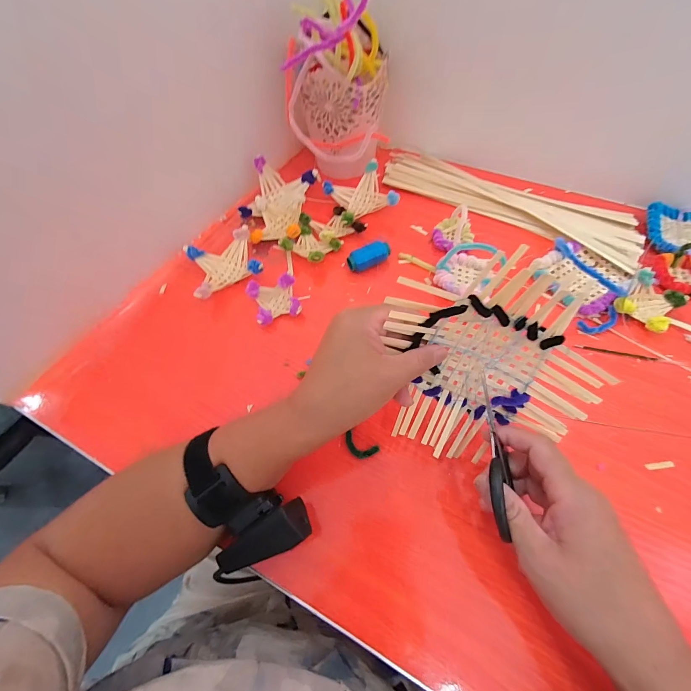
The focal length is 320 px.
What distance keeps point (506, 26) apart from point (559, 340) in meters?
0.555

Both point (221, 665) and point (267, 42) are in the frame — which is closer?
point (221, 665)

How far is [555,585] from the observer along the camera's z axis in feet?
0.603

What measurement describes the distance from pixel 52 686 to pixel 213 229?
449 millimetres

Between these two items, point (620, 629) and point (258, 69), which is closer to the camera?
point (620, 629)

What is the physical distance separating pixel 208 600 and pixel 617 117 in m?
0.873

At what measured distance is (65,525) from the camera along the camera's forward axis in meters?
0.222

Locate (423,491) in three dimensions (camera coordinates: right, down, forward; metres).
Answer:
(0.069, 0.130, 0.285)

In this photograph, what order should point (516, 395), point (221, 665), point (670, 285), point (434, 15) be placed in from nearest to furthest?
point (221, 665) < point (516, 395) < point (670, 285) < point (434, 15)

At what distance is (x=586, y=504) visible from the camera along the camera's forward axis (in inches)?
7.55

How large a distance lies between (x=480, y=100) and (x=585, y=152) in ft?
0.614

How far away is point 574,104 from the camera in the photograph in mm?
486

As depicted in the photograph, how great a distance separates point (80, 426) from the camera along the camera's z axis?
0.396 meters

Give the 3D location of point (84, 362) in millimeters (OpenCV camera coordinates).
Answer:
(-301, 21, 376)

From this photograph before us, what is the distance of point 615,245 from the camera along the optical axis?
40.2cm

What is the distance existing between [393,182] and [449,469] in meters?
0.407

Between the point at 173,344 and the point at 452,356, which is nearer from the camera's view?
the point at 452,356

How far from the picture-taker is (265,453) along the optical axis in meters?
0.219

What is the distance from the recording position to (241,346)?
0.512 meters

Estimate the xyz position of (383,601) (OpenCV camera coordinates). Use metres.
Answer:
(0.029, 0.200, 0.249)

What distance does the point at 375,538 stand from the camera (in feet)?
0.893

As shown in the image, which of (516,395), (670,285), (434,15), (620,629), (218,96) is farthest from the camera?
(434,15)

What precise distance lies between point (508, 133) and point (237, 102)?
434 millimetres
